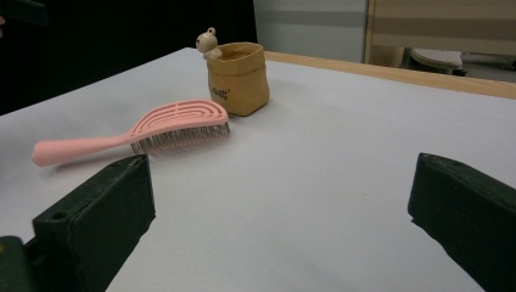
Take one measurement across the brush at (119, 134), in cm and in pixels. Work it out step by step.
True size ≈ 21.9 cm
Edges: (33, 150), (228, 115)
Size in the image = √((228 − 33)² + (150 − 115)²) = 198 px
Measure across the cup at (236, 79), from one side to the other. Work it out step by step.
True size ≈ 7.7 cm
Edges: (208, 83), (266, 75)
Size in the image = √((266 − 208)² + (83 − 75)²) = 59 px
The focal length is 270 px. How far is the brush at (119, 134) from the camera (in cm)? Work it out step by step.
Distance from the camera = focal length × true size ÷ size in the image = 270 × 21.9 ÷ 198 = 29.9 cm
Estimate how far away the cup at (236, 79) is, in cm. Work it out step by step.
Distance from the camera = focal length × true size ÷ size in the image = 270 × 7.7 ÷ 59 = 35.2 cm
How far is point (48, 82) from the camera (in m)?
1.091
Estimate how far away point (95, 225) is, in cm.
6.3
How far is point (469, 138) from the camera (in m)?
0.252
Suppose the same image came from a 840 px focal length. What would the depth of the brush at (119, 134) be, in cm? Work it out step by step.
Distance from the camera = focal length × true size ÷ size in the image = 840 × 21.9 ÷ 198 = 92.9 cm
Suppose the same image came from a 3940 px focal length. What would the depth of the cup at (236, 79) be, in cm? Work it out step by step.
Distance from the camera = focal length × true size ÷ size in the image = 3940 × 7.7 ÷ 59 = 514.2 cm
